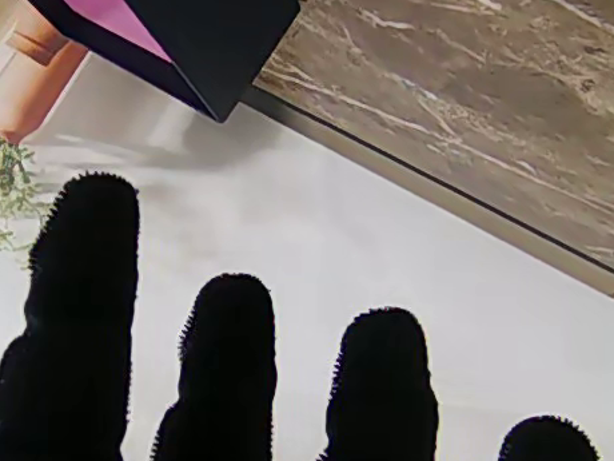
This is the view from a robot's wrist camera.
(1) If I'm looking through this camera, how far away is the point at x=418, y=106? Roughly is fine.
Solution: I'd estimate 44 centimetres.
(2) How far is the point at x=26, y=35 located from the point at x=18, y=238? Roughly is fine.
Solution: That's roughly 22 centimetres.
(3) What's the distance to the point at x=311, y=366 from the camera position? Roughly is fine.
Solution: It's roughly 61 centimetres from the lens.
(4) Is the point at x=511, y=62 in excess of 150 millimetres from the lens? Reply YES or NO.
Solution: YES
